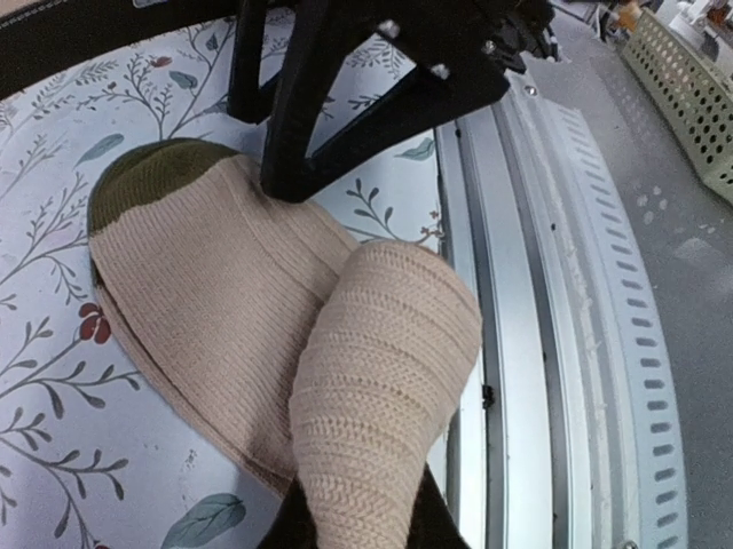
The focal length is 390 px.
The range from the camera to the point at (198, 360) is 104 millimeters.
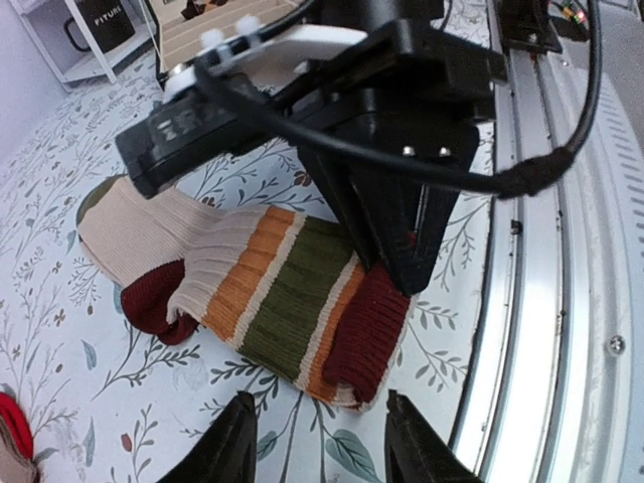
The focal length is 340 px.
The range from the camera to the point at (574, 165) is 189 millimeters.
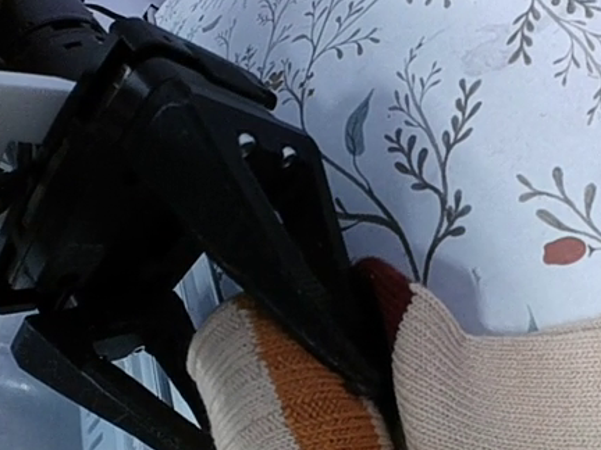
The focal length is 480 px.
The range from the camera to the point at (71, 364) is 113 millimeters.
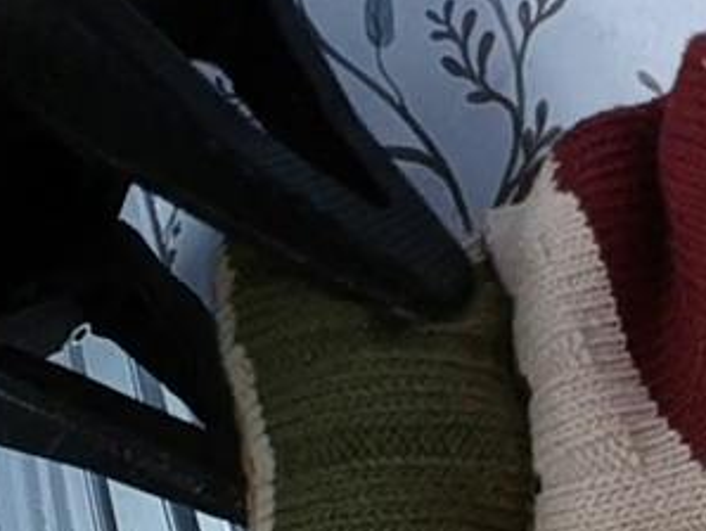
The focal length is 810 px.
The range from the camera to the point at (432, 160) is 141 millimeters.
